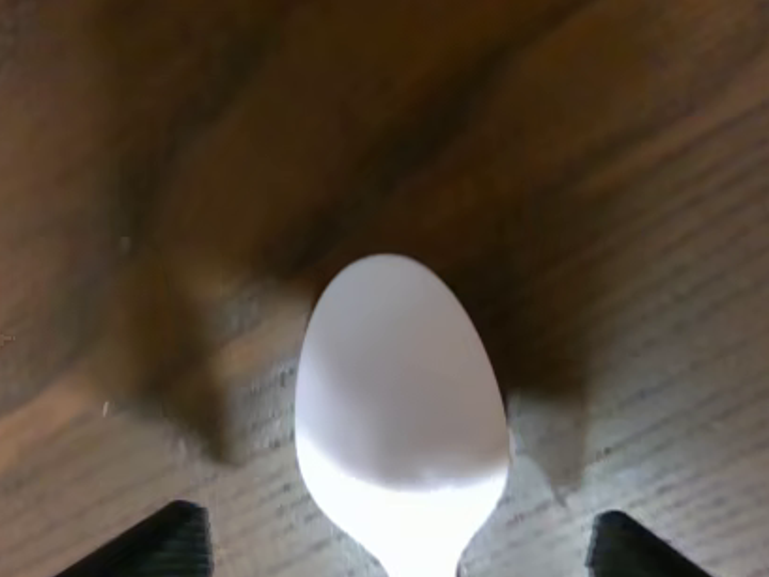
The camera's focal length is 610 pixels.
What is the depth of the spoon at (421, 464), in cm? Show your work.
Physical span ≈ 3.5 cm
Opposite edges: (299, 464), (508, 464)
Span in the image = 508 − 299 = 209 px
Depth = focal length × physical span / span in the image = 610 × 3.5 / 209 = 10.2 cm
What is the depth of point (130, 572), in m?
0.075
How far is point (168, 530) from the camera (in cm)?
8.6
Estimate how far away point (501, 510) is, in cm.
10.9
